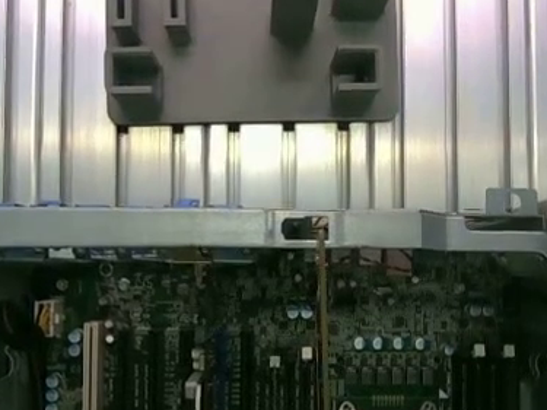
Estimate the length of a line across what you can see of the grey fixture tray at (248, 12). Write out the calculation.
Physical span ≈ 20.7 cm
Edges: (107, 10), (401, 10)
Apparent span = 401 − 107 = 294 px
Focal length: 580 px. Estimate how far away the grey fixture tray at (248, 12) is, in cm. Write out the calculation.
Depth = focal length × physical span / apparent span = 580 × 20.7 / 294 = 40.8 cm
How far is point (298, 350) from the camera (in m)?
0.390
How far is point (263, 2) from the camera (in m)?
0.411
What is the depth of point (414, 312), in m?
0.397
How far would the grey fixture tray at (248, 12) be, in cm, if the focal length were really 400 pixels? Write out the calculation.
Depth = focal length × physical span / apparent span = 400 × 20.7 / 294 = 28.2 cm
